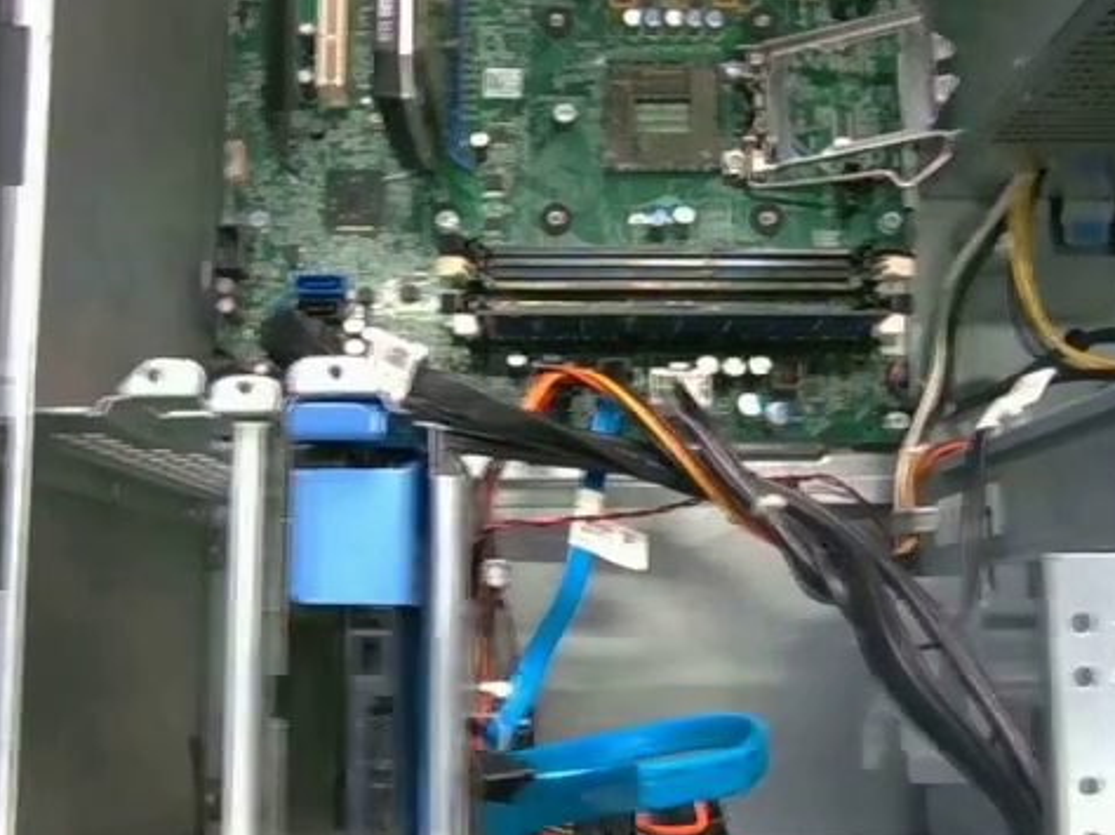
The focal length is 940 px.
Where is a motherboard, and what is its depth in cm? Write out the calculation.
Pixel: (633, 170)
Opposite edges: (227, 168), (906, 205)
Size in pixels = √((906 − 227)² + (205 − 168)²) = 680 px
Physical size ≈ 24.1 cm
Distance from the camera = focal length × physical size ÷ size in pixels = 940 × 24.1 ÷ 680 = 33.3 cm
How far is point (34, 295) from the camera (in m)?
0.18
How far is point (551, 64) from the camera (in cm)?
33.6
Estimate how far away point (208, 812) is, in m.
0.32
